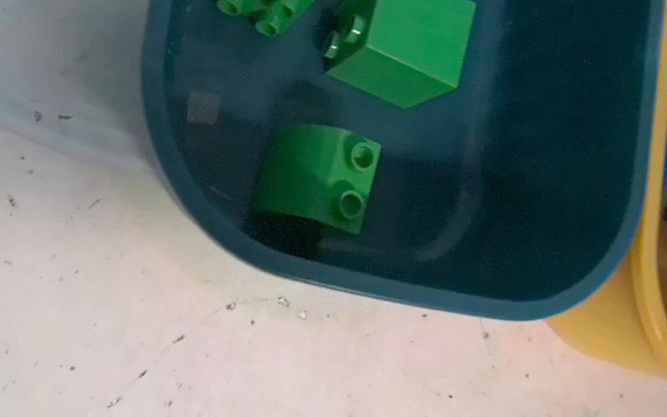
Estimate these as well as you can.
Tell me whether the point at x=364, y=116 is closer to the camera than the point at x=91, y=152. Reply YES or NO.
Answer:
NO.
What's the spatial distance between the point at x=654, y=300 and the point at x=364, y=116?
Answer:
0.112 m.
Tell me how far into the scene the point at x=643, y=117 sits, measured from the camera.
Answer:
0.207 m.
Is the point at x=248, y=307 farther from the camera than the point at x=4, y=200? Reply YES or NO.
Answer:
YES.
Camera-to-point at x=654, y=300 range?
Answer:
0.206 m.
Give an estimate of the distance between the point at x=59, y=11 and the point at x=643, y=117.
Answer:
0.199 m.
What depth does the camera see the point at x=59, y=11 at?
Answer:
0.184 m.
